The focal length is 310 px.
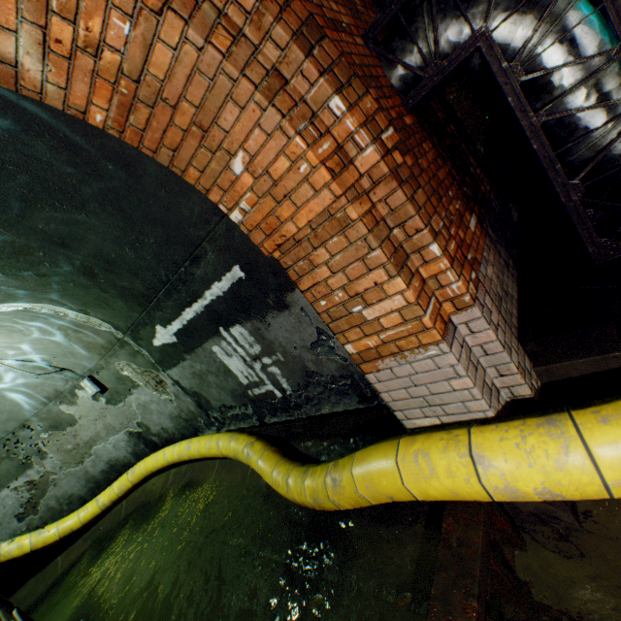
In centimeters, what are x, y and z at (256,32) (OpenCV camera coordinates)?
(-25, -129, 144)

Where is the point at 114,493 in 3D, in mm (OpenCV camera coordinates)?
(-4600, 4282, 7270)

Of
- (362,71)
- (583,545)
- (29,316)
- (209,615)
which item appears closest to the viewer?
(583,545)

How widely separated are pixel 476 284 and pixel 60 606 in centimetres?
907

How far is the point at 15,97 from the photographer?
79.4 inches

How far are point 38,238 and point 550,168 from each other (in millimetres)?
4931

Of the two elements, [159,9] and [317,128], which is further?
[317,128]

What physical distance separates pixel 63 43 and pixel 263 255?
6.24ft

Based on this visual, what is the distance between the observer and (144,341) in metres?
5.35

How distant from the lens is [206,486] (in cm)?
570

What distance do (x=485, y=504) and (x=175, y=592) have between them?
4485mm

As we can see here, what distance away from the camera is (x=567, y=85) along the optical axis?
225 centimetres

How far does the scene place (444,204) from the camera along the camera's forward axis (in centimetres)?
256

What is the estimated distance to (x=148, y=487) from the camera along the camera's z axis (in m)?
7.22

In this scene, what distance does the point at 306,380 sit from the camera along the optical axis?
384 centimetres

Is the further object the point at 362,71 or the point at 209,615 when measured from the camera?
the point at 209,615

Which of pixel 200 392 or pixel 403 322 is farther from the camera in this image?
pixel 200 392

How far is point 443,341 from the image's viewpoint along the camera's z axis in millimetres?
1812

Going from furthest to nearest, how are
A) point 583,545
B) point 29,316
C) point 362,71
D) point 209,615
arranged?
point 29,316 > point 209,615 > point 362,71 > point 583,545

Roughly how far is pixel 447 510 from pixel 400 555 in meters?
0.95

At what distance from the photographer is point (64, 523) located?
6.97 m

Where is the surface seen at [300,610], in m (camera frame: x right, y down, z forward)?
(-0.09, 2.75, 2.85)

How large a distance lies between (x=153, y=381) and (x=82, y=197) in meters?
4.30
